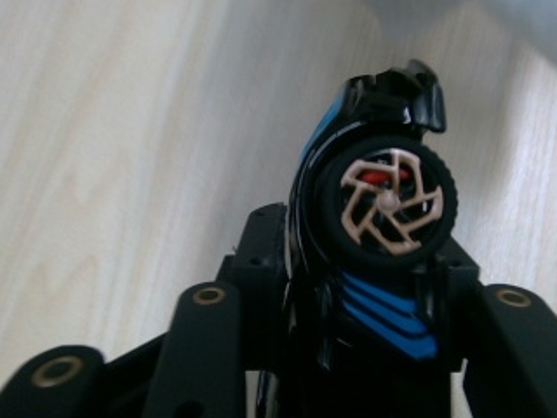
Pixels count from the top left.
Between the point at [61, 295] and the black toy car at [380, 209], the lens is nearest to the black toy car at [380, 209].
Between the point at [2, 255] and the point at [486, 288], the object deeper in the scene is the point at [2, 255].
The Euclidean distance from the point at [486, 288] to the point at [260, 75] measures 11 cm.
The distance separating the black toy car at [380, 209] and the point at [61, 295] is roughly 13 cm.
